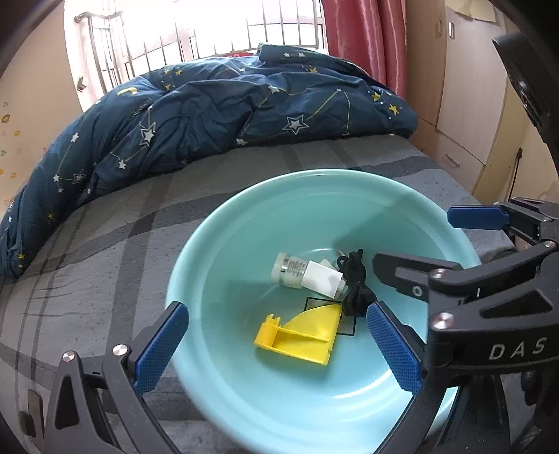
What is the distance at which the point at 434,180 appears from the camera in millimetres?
333

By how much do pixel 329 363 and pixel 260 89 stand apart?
1.596 ft

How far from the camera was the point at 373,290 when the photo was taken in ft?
0.740

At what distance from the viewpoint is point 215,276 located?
19.6cm

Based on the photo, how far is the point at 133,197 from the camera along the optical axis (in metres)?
0.424

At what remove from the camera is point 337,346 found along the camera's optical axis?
0.193 metres

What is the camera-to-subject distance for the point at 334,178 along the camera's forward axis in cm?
23.0

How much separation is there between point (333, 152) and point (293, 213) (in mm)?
276

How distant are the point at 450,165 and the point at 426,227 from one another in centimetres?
101.5

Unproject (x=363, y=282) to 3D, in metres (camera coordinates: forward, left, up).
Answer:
(0.217, -0.096, -0.044)

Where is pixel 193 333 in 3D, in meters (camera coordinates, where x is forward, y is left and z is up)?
(0.143, 0.062, -0.069)

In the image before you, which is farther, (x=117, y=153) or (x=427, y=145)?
(x=427, y=145)

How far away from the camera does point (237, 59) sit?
48.5 centimetres

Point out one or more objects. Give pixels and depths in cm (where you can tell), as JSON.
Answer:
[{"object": "white charger block", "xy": [323, 280], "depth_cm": 21.4}, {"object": "light blue basin", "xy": [245, 216], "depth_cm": 22.3}, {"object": "coiled black cord", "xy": [354, 283]}, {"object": "crumpled dark blue star-print quilt", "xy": [209, 115], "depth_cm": 41.5}, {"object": "small white bottle", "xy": [289, 270], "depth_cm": 22.9}]

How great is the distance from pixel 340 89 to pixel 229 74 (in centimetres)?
28.7

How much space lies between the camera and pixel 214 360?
139 mm

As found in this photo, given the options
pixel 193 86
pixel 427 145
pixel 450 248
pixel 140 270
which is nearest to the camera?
pixel 450 248

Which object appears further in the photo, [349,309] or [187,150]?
[187,150]
